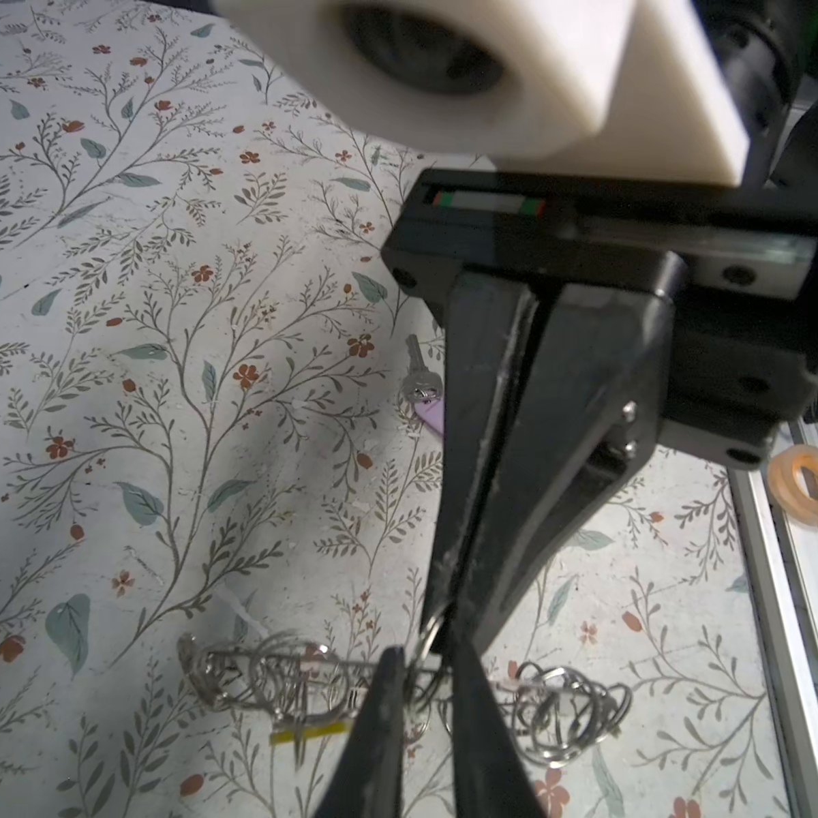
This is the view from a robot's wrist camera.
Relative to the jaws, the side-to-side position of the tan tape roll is 24.4 cm to the right.
